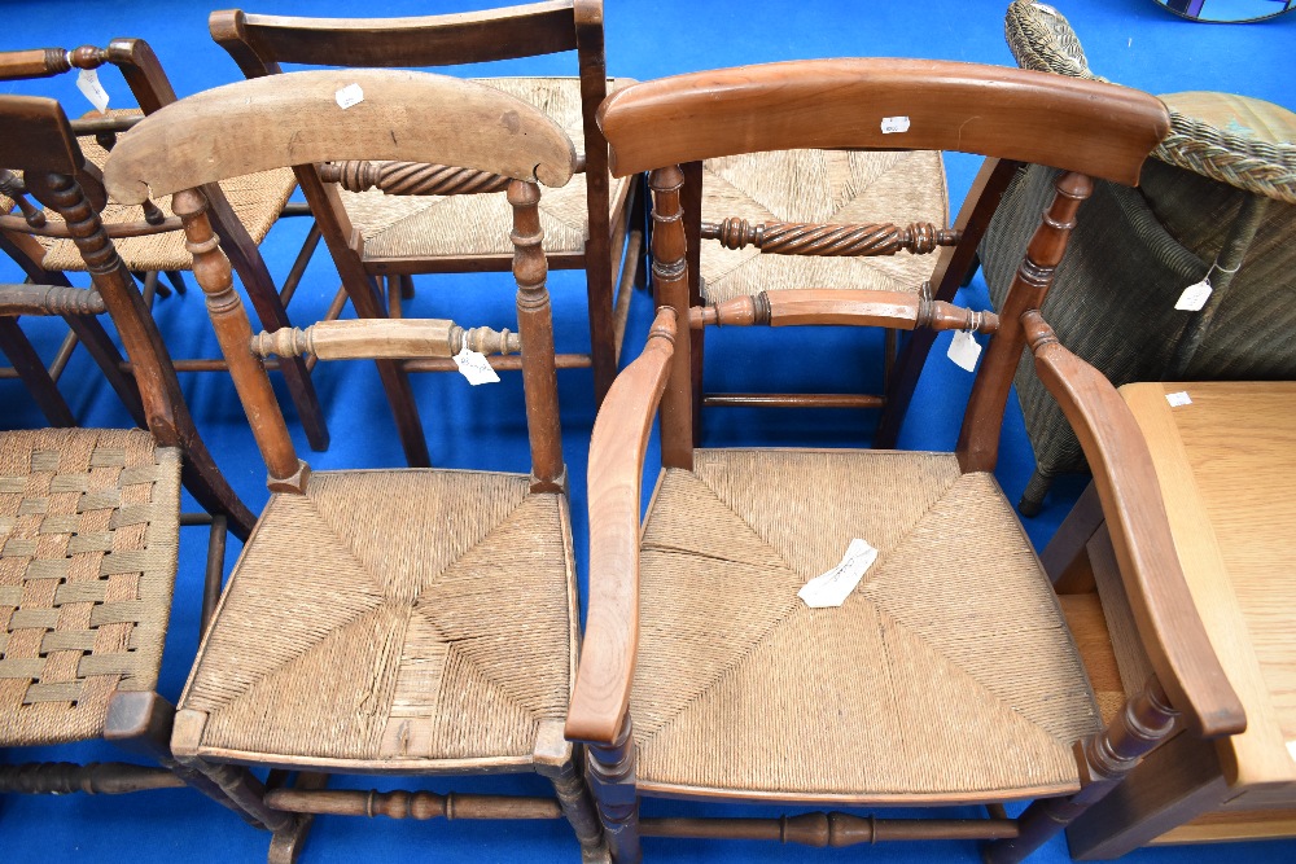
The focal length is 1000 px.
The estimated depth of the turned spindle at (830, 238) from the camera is 110.2 cm.
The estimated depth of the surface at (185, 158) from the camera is 88.5 cm.
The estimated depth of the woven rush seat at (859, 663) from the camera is 95.7 cm.
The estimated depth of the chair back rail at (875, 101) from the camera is 87.1 cm.
